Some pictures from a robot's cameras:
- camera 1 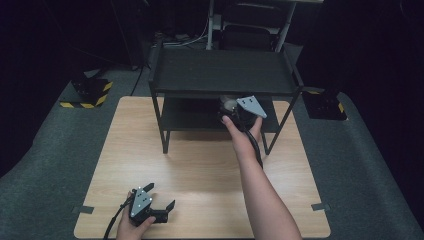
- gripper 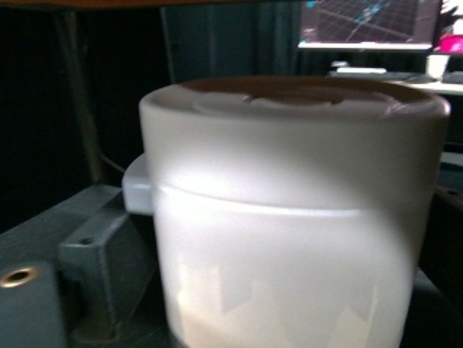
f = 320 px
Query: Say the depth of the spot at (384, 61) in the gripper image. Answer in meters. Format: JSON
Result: {"answer_m": 1.46}
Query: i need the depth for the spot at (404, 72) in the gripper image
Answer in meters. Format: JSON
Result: {"answer_m": 1.38}
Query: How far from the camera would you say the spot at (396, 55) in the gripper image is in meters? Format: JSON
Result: {"answer_m": 1.44}
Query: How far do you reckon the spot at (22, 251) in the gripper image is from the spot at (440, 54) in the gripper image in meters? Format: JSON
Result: {"answer_m": 1.63}
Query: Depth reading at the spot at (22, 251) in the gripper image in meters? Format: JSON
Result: {"answer_m": 0.52}
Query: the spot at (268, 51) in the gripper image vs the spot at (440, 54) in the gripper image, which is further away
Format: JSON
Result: {"answer": "spot at (268, 51) in the gripper image"}
